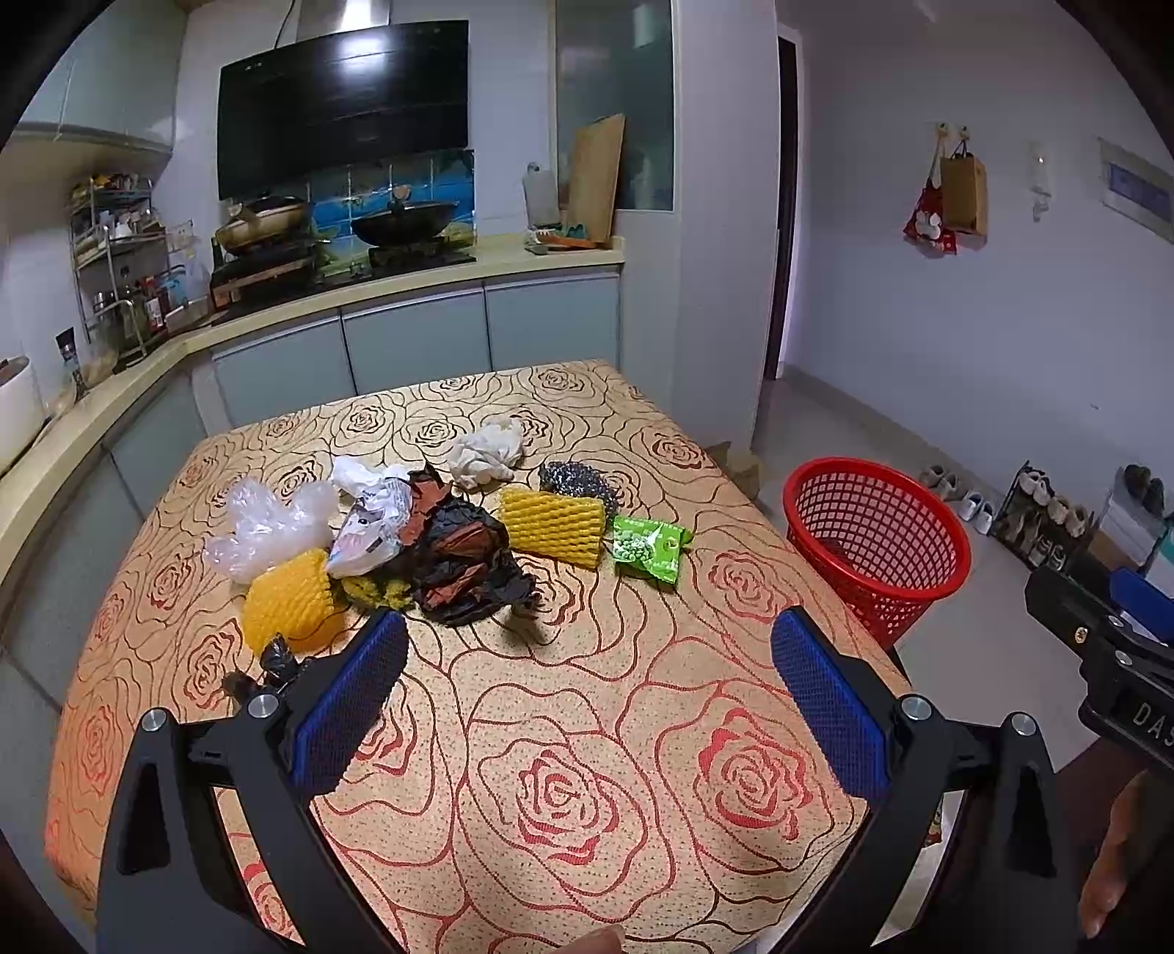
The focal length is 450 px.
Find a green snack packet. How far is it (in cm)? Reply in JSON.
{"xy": [650, 547], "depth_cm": 30.7}
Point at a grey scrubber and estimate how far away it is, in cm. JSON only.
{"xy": [580, 484], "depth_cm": 33.1}
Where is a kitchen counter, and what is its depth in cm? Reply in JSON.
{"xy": [412, 286], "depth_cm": 95.0}
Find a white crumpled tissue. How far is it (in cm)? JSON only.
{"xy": [489, 451], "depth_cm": 38.6}
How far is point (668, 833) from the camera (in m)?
0.166
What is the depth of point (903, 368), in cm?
169.0
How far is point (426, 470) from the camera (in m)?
0.329
